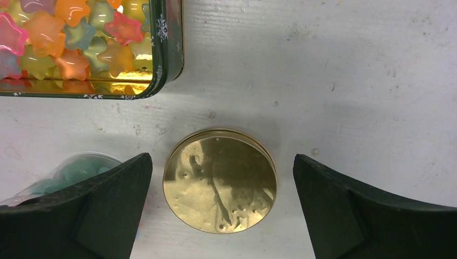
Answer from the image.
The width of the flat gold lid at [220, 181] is 81 mm.
